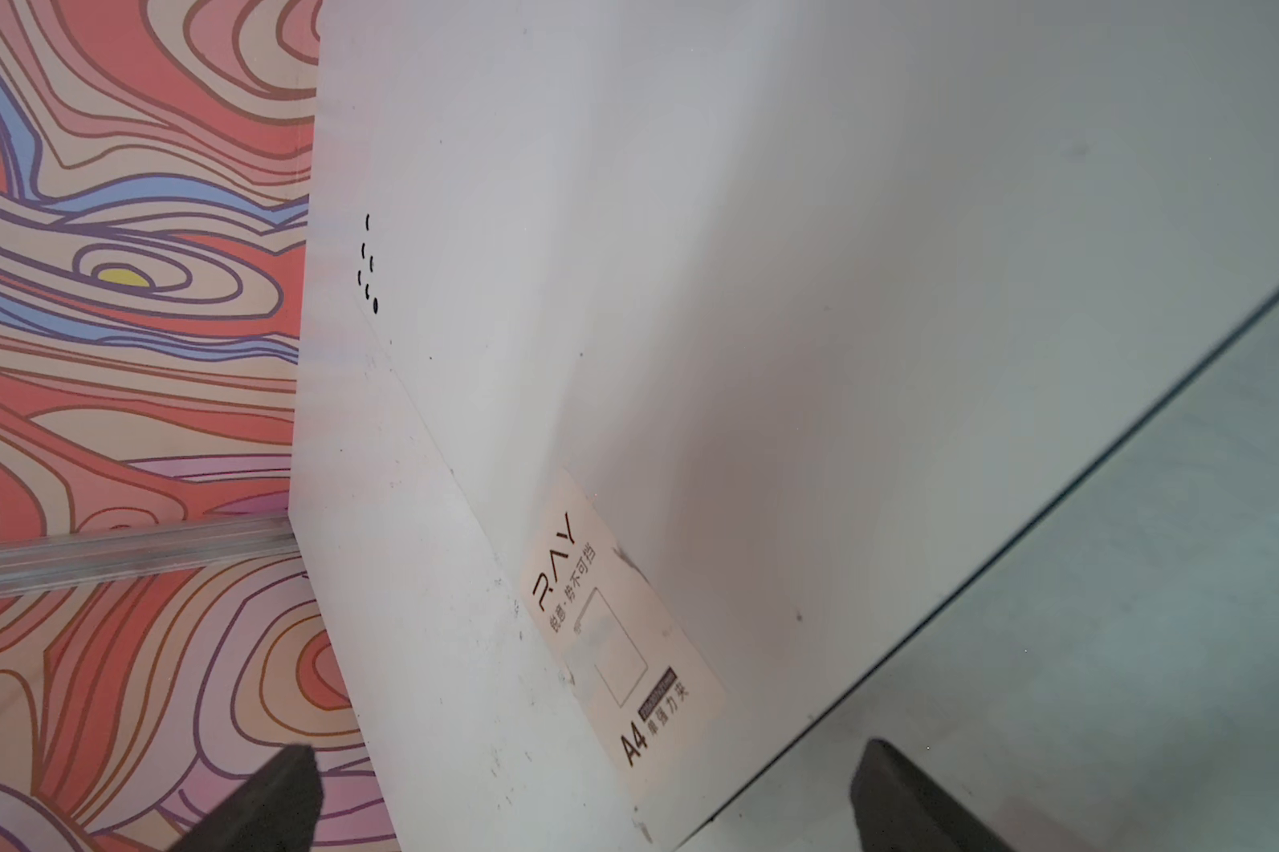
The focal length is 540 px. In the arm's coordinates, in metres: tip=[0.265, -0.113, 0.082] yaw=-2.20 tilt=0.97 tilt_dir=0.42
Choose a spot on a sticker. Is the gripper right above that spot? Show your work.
Sticker: at (622, 643)
Spot straight below the gripper: (786, 678)
Gap right in the image ≈ -0.060 m
Gap up in the image ≈ -0.006 m (as if seen from straight overhead; perspective puts the point's pixel above the landing spot)
Image right, in the arm's axes = (cos(yaw), sin(yaw)) = (cos(-2.20), sin(-2.20)) = (-0.589, -0.808)
Image up, in the arm's axes = (-sin(yaw), cos(yaw)) = (0.808, -0.589)
Move = gap right · image right + gap up · image up = -0.060 · (-0.589, -0.808) + (-0.006) · (0.808, -0.589) = (0.030, 0.052) m
Target = tip + move = (0.265, -0.113) + (0.030, 0.052) = (0.295, -0.061) m
Length of the move = √(0.030² + 0.052²) = 0.060 m
Lined up (within 0.02 m)? 0.060 ≥ 0.02, so no
